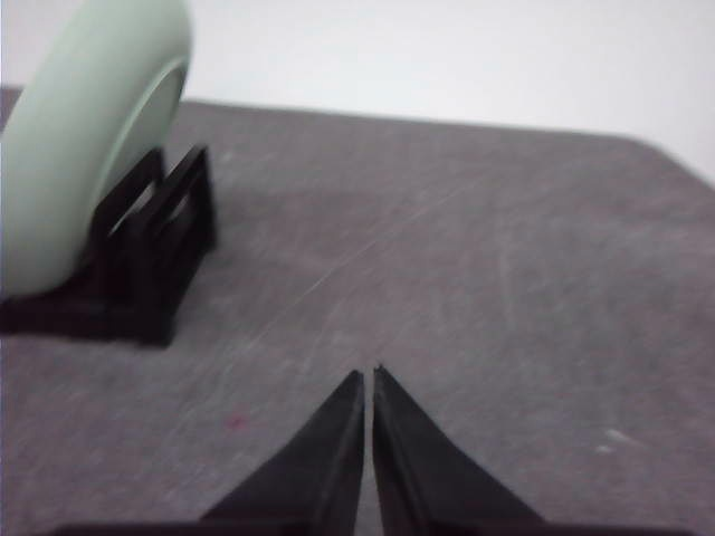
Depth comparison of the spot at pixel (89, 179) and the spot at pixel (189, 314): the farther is the spot at pixel (189, 314).
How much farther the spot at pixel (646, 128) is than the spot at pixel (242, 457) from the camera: 45 cm.
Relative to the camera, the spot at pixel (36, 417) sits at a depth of 24 cm.
